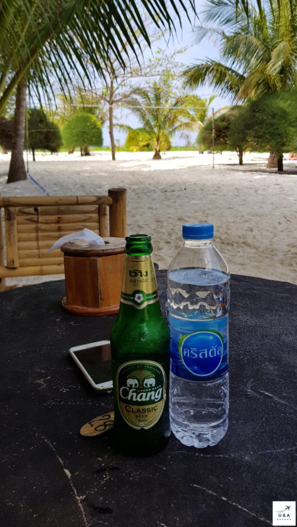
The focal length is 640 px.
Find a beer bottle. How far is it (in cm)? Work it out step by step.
Location: (141, 356)
Opposite edges: (137, 234), (142, 454)
Span in pixels = sqrt((142 - 137)^2 + (454 - 234)^2) = 220 px
Physical span ≈ 21.8 cm
Depth = focal length * physical span / span in pixels = 640 * 21.8 / 220 = 63.4 cm
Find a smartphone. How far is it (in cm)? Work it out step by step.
Location: (94, 364)
Opposite edges: (85, 344), (107, 390)
Span in pixels = sqrt((107 - 85)^2 + (390 - 344)^2) = 51 px
Physical span ≈ 6.3 cm
Depth = focal length * physical span / span in pixels = 640 * 6.3 / 51 = 79.1 cm
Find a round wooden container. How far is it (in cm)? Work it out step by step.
Location: (93, 277)
Opposite edges: (87, 314), (103, 238)
Span in pixels = sqrt((103 - 87)^2 + (314 - 238)^2) = 78 px
Physical span ≈ 11.7 cm
Depth = focal length * physical span / span in pixels = 640 * 11.7 / 78 = 96.0 cm
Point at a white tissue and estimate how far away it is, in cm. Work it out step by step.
Location: (79, 236)
Opposite edges: (47, 248), (100, 236)
Span in pixels = sqrt((100 - 47)^2 + (248 - 236)^2) = 54 px
Physical span ≈ 8.5 cm
Depth = focal length * physical span / span in pixels = 640 * 8.5 / 54 = 100.7 cm
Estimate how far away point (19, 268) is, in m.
1.49
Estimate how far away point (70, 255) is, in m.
0.96
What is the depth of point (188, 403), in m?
0.75
